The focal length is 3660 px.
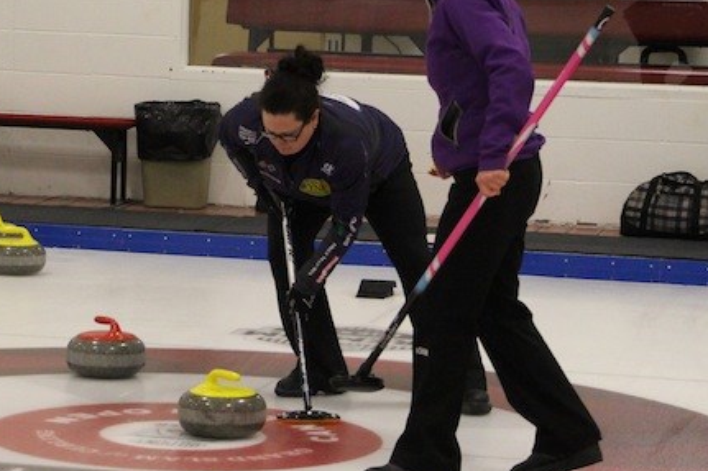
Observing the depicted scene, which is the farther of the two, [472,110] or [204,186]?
[204,186]

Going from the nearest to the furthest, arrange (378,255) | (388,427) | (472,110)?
1. (472,110)
2. (388,427)
3. (378,255)

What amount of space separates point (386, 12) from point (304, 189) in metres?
9.73

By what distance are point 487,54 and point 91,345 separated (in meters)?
2.92

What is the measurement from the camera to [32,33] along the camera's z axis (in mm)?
19959

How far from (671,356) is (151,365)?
2010 millimetres

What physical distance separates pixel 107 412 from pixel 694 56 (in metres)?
9.54

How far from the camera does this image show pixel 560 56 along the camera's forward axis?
19.3m

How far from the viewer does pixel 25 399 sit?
33.9 ft

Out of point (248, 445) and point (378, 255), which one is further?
point (378, 255)

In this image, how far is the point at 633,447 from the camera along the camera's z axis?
9695 mm

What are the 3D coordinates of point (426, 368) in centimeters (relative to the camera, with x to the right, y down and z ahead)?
(17, 31, 839)

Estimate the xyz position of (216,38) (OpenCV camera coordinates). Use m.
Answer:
(-0.75, -1.07, 19.91)

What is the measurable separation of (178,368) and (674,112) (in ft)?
25.0

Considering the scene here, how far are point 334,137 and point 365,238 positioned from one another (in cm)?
754

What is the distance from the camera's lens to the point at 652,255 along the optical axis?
16711mm

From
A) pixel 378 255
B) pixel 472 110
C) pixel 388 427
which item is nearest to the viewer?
pixel 472 110

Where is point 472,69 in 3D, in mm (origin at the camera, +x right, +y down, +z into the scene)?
(271, -380, 8375)

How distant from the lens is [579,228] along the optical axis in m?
18.8

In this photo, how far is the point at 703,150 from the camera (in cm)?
1867

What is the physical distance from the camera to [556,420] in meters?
8.61

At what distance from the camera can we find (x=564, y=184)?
62.2ft

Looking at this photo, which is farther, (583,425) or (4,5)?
(4,5)
